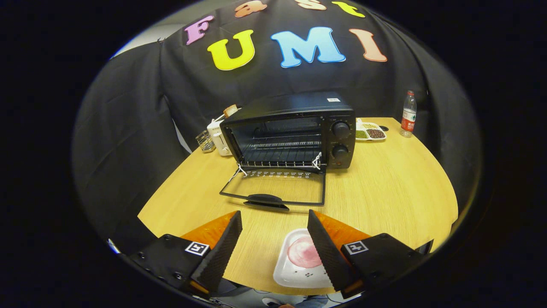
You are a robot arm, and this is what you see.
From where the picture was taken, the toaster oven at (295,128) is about 544 millimetres away.
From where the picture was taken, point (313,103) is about 307 millimetres away.
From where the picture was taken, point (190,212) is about 336 millimetres away.
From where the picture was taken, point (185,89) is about 692 millimetres away.
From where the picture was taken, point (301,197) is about 319 millimetres away.
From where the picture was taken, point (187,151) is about 976 millimetres away.
